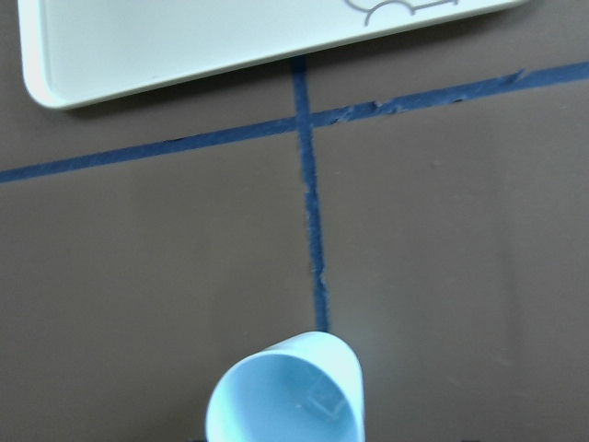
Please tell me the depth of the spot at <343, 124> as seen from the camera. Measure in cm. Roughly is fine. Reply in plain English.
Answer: The depth of the spot at <343, 124> is 28 centimetres.
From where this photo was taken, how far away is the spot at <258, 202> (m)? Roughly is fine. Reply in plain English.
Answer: From the lens, the spot at <258, 202> is about 0.29 metres away.
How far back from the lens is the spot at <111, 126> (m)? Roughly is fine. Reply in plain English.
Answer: In camera coordinates, the spot at <111, 126> has a depth of 0.32 metres.
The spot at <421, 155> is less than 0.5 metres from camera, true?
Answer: yep
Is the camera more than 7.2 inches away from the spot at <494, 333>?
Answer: yep
